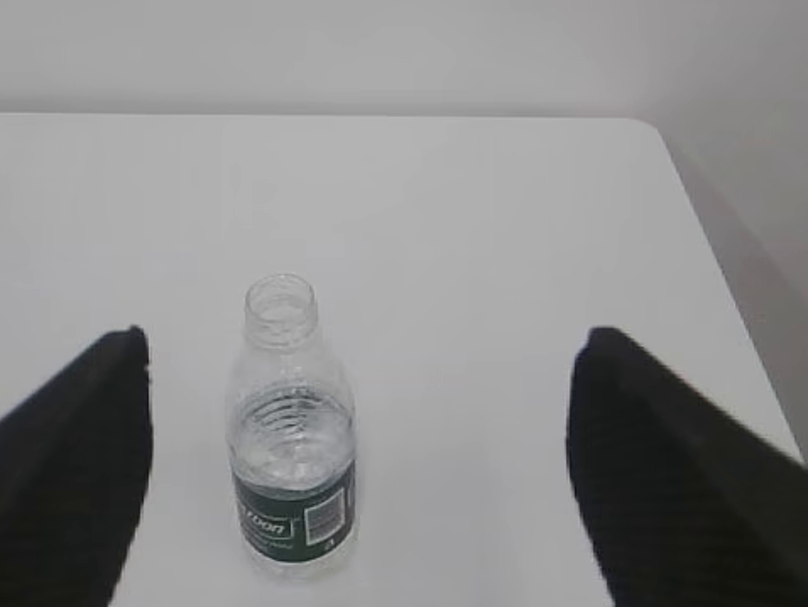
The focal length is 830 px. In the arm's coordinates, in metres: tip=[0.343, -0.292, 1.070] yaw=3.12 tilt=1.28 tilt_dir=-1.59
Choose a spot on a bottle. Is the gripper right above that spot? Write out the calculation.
Bottle: at (294, 453)
Going straight down, the gripper lands: below the picture
Error right in the picture ≈ -0.025 m
Error up in the picture ≈ 0.122 m
Picture right, in the arm's axes = (cos(yaw), sin(yaw)) = (cos(3.12), sin(3.12)) = (-1.000, 0.022)
Picture up, in the arm's axes = (-sin(yaw), cos(yaw)) = (-0.022, -1.000)
Move = error right · picture right + error up · picture up = -0.025 · (-1.000, 0.022) + 0.122 · (-0.022, -1.000) = (0.022, -0.123) m
New position = tip + move = (0.343, -0.292) + (0.022, -0.123) = (0.365, -0.415) m
Length of the move = √(0.022² + (-0.123)²) = 0.125 m
Lined up (within 0.02 m)? 0.125 ≥ 0.02, so no
